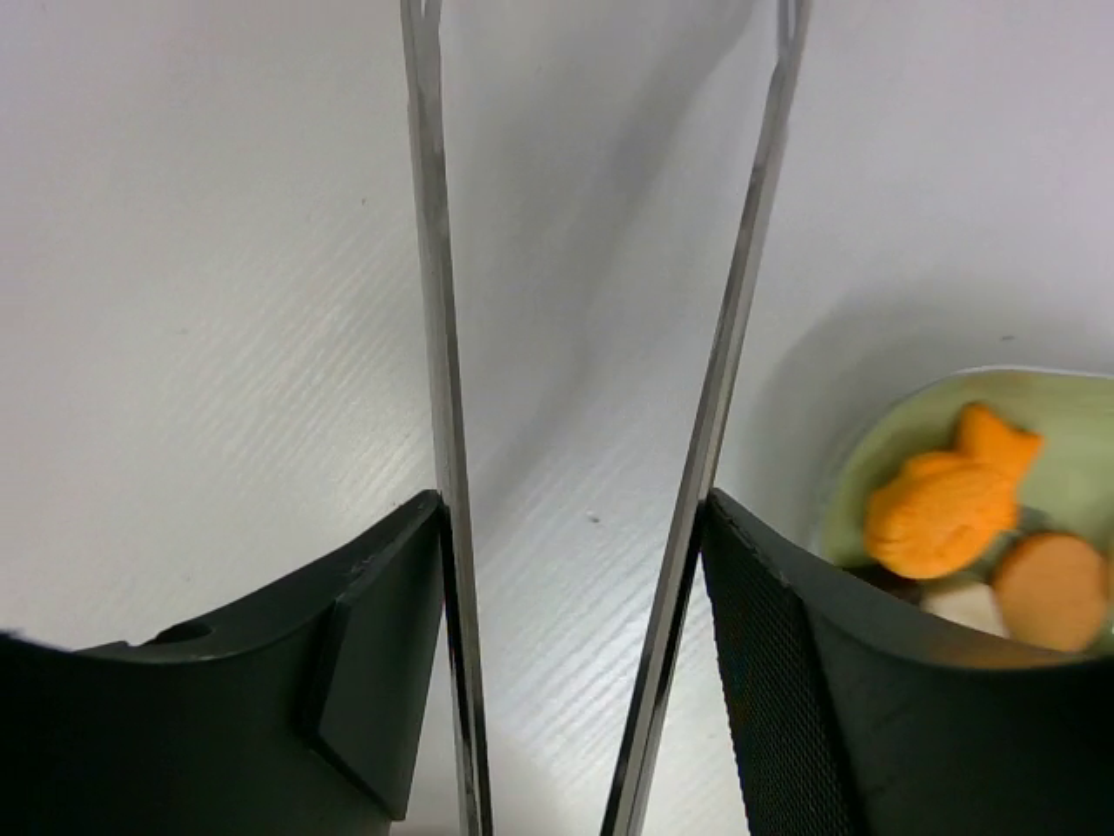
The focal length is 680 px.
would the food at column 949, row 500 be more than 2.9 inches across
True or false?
false
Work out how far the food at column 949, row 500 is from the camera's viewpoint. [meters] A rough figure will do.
about 0.20 meters
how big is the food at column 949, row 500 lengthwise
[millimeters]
about 60 millimeters
